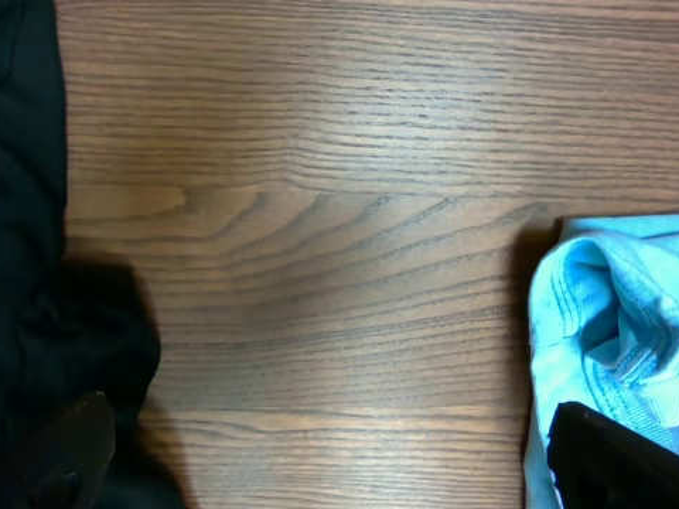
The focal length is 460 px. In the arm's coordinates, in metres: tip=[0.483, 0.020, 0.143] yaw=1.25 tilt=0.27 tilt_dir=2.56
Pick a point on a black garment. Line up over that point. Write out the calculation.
Black garment: at (16, 330)
Where the gripper would land: (313, 265)
Offset right in the image ≈ -0.134 m
Offset up in the image ≈ -0.021 m
Image right, in the arm's axes = (cos(yaw), sin(yaw)) = (cos(1.25), sin(1.25)) = (0.315, 0.949)
Image up, in the arm's axes = (-sin(yaw), cos(yaw)) = (-0.949, 0.315)
Move = offset right * image right + offset up * image up = -0.134 * (0.315, 0.949) + (-0.021) * (-0.949, 0.315) = (-0.022, -0.134) m
Target = tip + move = (0.483, 0.020) + (-0.022, -0.134) = (0.461, -0.114) m
Length of the move = sqrt((-0.022)^2 + (-0.134)^2) = 0.136 m
Already lined up (within 0.02 m)? 0.136 >= 0.02, so no
